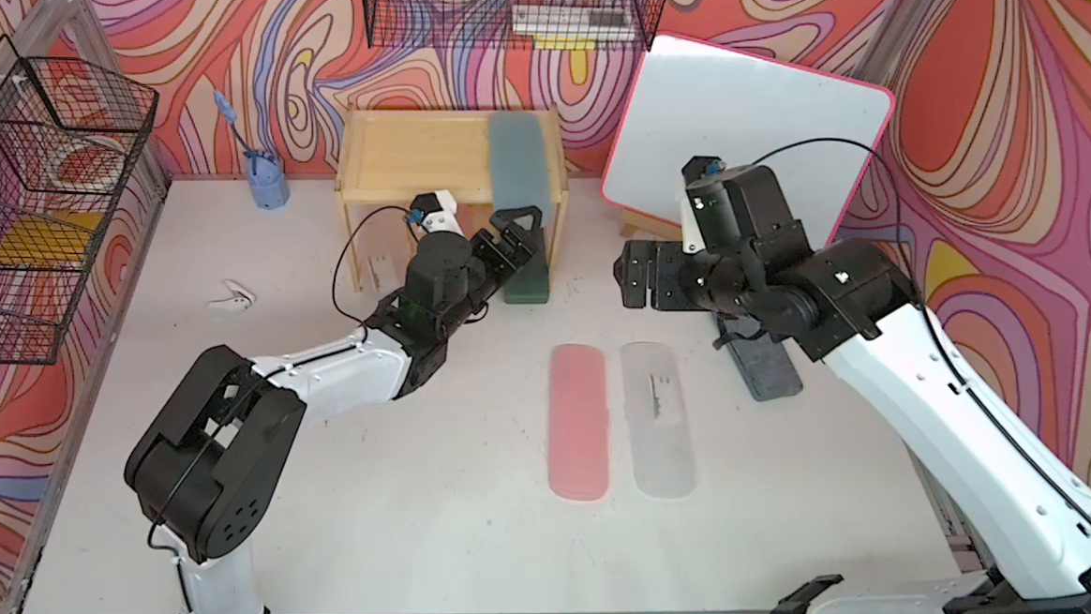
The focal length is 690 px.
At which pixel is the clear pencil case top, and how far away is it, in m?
(660, 434), 0.924 m
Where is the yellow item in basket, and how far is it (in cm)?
(51, 242), 73.2 cm
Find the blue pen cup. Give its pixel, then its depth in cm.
(268, 173), 113.0 cm
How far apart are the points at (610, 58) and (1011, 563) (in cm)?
83.8
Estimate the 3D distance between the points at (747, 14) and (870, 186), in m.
0.35
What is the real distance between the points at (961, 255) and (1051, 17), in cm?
30.3
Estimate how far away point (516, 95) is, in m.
1.15
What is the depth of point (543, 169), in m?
0.94
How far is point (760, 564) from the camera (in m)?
0.83
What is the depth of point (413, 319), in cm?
72.4
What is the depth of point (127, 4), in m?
1.01
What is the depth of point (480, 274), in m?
0.78
